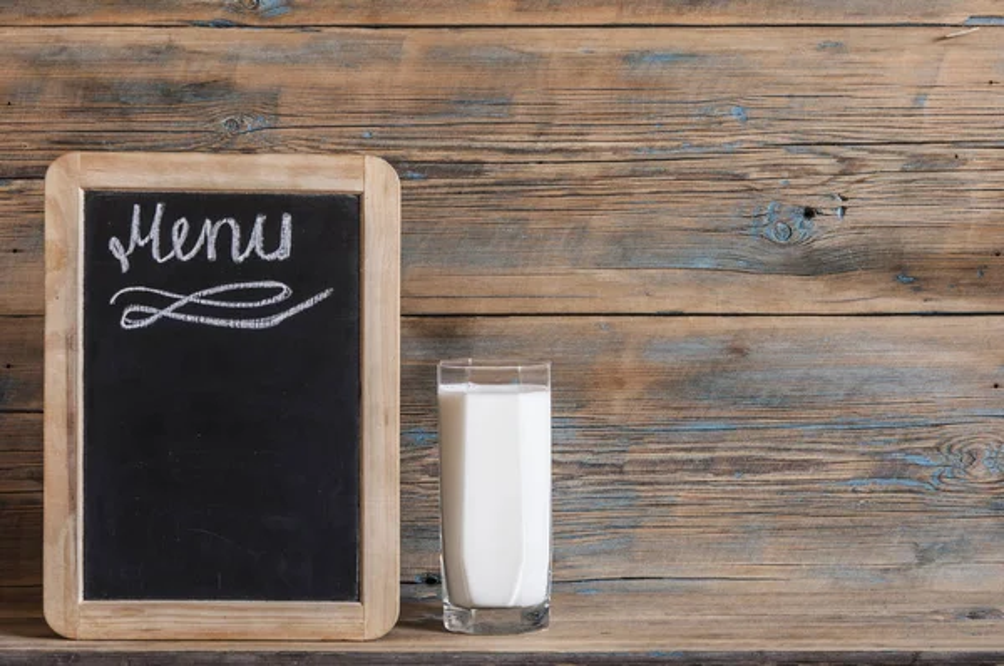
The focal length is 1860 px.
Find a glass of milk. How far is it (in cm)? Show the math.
Location: (496, 496)
Opposite edges: (492, 362), (499, 633)
Apparent size = sqrt((499 - 492)^2 + (633 - 362)^2) = 271 px
Real size ≈ 14.6 cm
Distance = focal length * real size / apparent size = 1860 * 14.6 / 271 = 100.2 cm
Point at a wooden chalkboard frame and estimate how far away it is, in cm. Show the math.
Location: (372, 397)
Opposite edges: (218, 638), (228, 156)
Apparent size = sqrt((228 - 218)^2 + (638 - 156)^2) = 482 px
Real size ≈ 25.9 cm
Distance = focal length * real size / apparent size = 1860 * 25.9 / 482 = 99.9 cm
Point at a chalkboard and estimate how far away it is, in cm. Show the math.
Location: (223, 395)
Opposite edges: (220, 636), (223, 158)
Apparent size = sqrt((223 - 220)^2 + (636 - 158)^2) = 478 px
Real size ≈ 25.7 cm
Distance = focal length * real size / apparent size = 1860 * 25.7 / 478 = 100.0 cm
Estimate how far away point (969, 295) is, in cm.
110.3
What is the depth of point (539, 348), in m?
1.098
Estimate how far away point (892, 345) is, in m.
1.100
